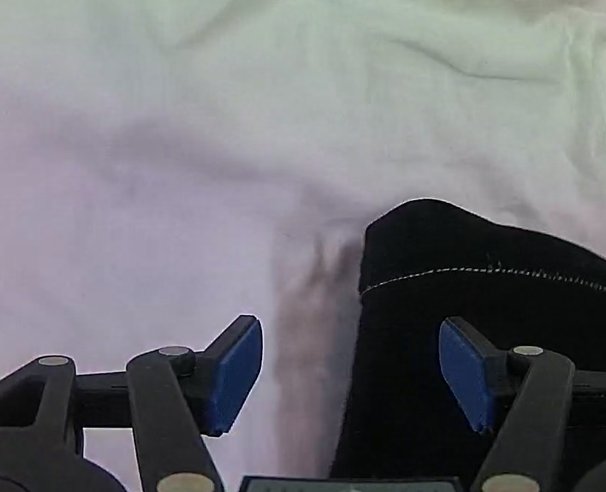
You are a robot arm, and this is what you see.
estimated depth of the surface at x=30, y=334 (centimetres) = 20
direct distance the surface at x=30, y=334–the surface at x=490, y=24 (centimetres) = 34
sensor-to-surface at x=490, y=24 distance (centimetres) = 35
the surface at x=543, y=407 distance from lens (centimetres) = 8
